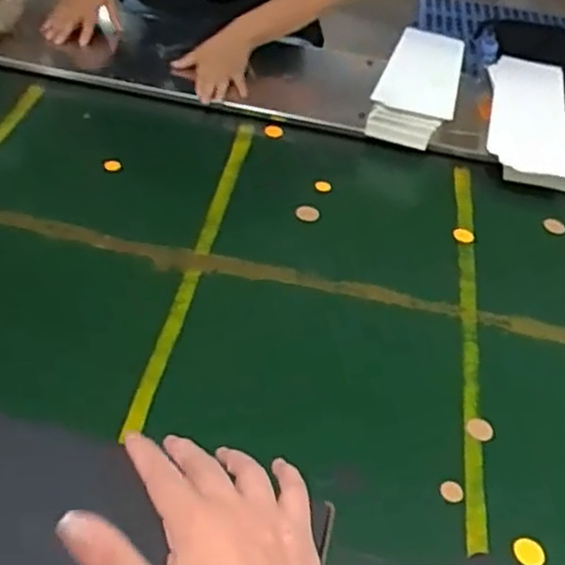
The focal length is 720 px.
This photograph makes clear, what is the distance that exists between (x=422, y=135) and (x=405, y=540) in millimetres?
699

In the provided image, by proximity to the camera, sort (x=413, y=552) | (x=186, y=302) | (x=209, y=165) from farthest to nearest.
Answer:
(x=209, y=165) > (x=186, y=302) > (x=413, y=552)

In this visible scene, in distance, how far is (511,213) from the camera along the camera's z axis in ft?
3.68

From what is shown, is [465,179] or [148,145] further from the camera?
[148,145]

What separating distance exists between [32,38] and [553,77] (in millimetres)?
971

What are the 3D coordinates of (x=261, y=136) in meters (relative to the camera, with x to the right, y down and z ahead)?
(-0.035, -0.245, 1.219)

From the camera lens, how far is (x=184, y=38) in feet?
4.66

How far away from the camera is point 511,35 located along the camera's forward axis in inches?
56.73

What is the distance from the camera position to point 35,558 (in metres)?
0.38

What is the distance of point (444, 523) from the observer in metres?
0.69

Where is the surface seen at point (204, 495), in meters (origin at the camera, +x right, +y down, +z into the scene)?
(-0.042, 0.114, 0.379)

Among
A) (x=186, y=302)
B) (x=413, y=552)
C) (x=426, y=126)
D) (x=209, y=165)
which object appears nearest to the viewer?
(x=413, y=552)

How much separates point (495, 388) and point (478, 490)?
16.2 centimetres

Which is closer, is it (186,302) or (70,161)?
(186,302)

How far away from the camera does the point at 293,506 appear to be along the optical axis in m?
0.40

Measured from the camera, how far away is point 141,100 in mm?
1244

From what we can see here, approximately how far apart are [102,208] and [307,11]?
544mm

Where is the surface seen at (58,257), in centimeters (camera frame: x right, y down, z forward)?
(-28.6, -3.2, 91.5)

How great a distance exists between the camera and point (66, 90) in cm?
125.7

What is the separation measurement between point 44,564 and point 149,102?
982mm

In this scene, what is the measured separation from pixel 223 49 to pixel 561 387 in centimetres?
83.1

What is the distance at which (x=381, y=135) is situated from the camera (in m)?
1.19

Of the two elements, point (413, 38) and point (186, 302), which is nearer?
point (186, 302)
